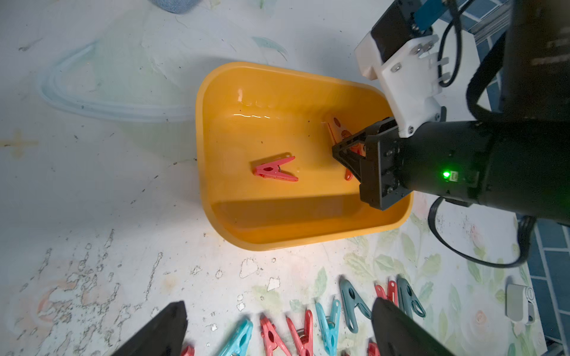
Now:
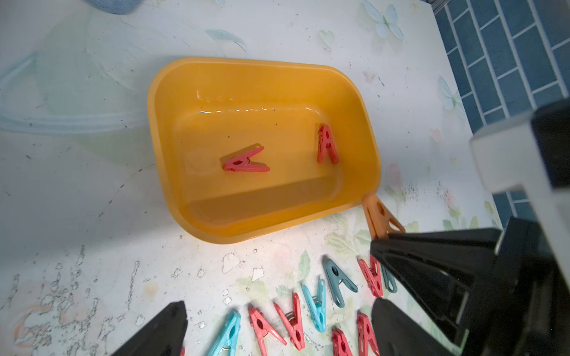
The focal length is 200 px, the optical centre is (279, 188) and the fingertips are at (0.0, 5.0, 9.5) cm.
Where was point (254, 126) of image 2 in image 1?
[287, 134]
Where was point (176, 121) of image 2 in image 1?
[214, 120]
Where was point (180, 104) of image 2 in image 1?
[221, 104]
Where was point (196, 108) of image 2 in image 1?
[235, 110]
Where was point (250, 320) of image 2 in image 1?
[261, 331]
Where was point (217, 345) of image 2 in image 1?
[226, 351]
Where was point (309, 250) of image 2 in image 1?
[327, 267]
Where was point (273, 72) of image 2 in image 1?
[314, 85]
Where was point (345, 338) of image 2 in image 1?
out of view
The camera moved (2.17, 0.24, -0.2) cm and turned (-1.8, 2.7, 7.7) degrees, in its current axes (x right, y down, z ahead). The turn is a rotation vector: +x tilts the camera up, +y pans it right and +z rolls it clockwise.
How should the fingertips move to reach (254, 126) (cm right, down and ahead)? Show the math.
Match in image 1: (287, 134)
Lens distortion: small
Corrected for the turn = (287, 134) rotated by (1.8, -2.7, -7.7) degrees = (270, 127)
Disparity in x = 270 - 254 = 16 px
Pixels from centre = 270 - 279 = -9 px
Depth = (focal length * move right - pixels from centre * move ahead) / disparity = (200 * 2.17 - (-9) * (-0.2)) / 16 = (434 - 1.8) / 16 = 432.2 / 16 = 27.0 cm
Right of the camera ~ -3.4 cm
Down from the camera ~ -7.9 cm
Offset = (right, down, depth) - fingertips = (-3.4, -7.9, 27.0) - (0.0, 5.0, 9.5) = (-3.4, -12.9, 17.5) cm
Between the fingers? no
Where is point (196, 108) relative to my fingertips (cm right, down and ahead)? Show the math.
Match in image 1: (235, 110)
Lens distortion: small
Corrected for the turn = (235, 110) rotated by (1.8, -2.7, -7.7) degrees = (214, 109)
Disparity in x = 214 - 196 = 18 px
Pixels from centre = 214 - 279 = -65 px
Depth = (focal length * move right - pixels from centre * move ahead) / disparity = (200 * 2.17 - (-65) * (-0.2)) / 18 = (434 - 13) / 18 = 421 / 18 = 23.4 cm
Right of the camera ~ -9.7 cm
Down from the camera ~ -8.9 cm
Offset = (right, down, depth) - fingertips = (-9.7, -8.9, 23.4) - (0.0, 5.0, 9.5) = (-9.7, -13.9, 13.9) cm
Between the fingers? no
